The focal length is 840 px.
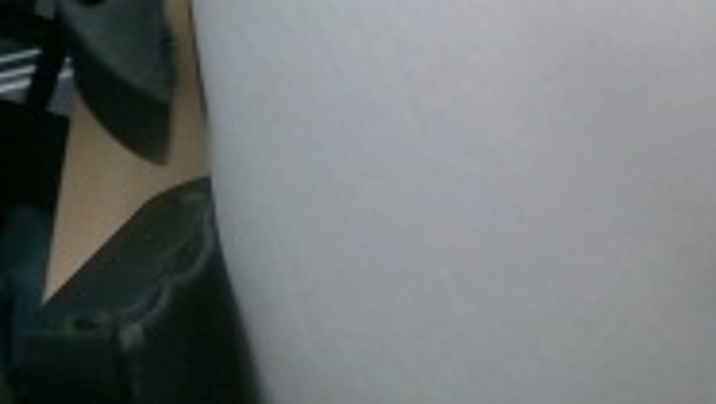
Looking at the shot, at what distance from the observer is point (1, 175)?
350 mm

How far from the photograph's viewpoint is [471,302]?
0.061 meters

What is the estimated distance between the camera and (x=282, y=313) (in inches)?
2.86

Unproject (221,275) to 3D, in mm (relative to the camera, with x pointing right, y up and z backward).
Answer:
(-12, -7, -81)

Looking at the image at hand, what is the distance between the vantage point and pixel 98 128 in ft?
1.075

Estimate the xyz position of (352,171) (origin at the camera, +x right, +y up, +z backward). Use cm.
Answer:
(0.0, 0.2, -6.3)

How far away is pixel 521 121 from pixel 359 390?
26 mm

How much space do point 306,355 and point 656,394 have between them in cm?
2.9

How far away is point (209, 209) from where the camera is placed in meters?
0.087

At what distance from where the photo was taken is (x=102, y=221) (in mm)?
298

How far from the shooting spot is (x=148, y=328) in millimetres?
69

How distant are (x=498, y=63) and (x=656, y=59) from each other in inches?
0.41

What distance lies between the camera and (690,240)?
5.6 cm

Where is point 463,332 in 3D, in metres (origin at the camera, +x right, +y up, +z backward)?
(0.008, -0.010, -0.062)

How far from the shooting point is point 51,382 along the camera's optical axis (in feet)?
0.224

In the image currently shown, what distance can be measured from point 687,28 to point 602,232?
0.049ft

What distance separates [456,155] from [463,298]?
11 millimetres
